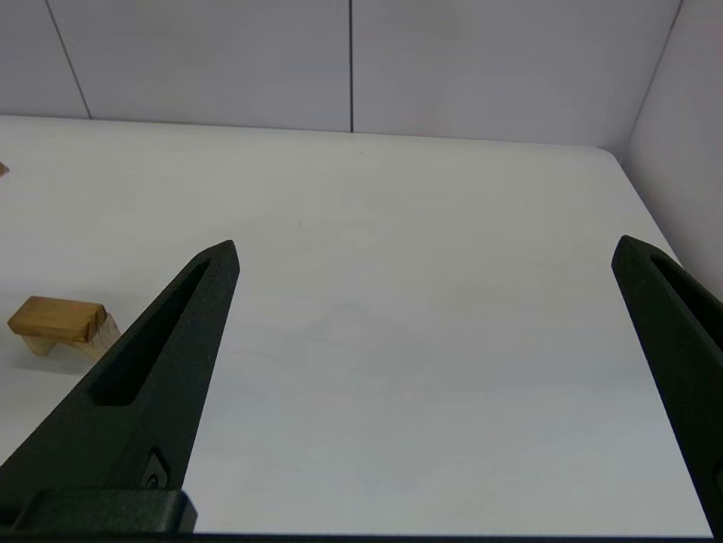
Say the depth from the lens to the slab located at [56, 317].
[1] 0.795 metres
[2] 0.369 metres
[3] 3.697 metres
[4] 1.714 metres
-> 2
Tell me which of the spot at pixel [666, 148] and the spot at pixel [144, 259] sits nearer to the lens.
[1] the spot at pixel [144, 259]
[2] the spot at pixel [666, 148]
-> 1
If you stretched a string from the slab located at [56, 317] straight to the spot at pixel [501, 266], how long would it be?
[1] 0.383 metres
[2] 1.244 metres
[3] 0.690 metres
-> 1
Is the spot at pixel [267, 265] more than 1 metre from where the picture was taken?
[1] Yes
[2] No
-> 2
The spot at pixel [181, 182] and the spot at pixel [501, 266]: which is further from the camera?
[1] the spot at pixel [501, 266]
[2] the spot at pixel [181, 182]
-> 2
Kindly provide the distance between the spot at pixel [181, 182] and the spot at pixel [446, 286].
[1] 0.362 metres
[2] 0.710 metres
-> 1
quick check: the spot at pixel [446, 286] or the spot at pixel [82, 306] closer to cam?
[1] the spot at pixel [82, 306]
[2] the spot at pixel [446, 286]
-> 1
